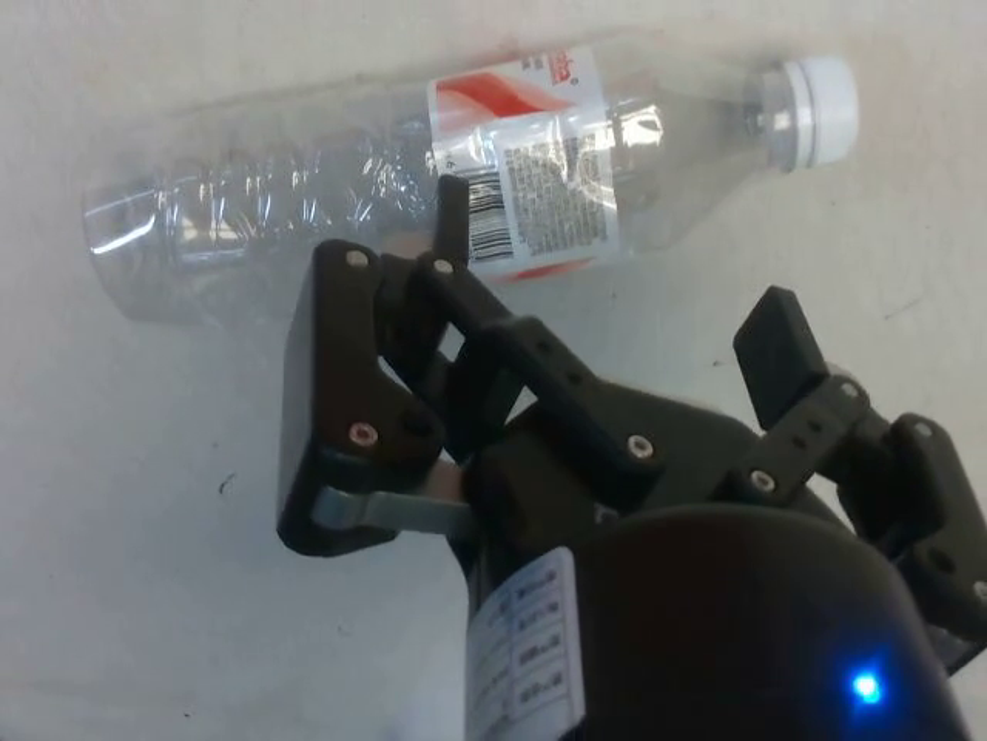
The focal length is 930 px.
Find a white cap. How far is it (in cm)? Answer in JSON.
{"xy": [824, 85], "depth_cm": 27.0}
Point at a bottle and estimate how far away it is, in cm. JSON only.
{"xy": [594, 150], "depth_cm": 25.8}
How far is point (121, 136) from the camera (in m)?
0.315
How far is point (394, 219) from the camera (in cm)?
27.5
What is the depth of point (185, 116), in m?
0.311
